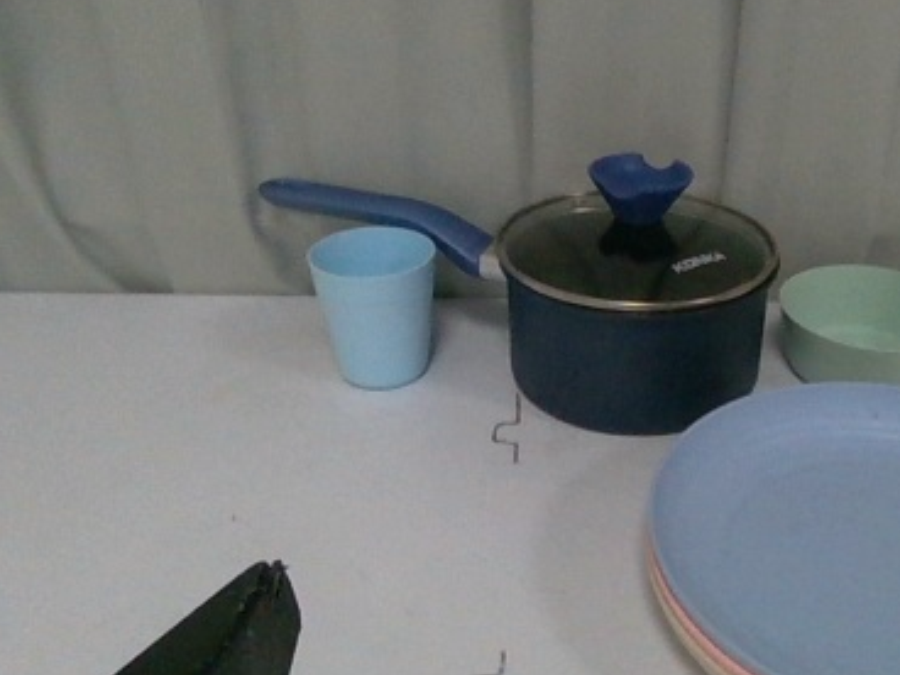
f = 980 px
sensor-to-blue plate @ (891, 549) distance: 473 millimeters
the blue plate left-right relation to gripper: Right
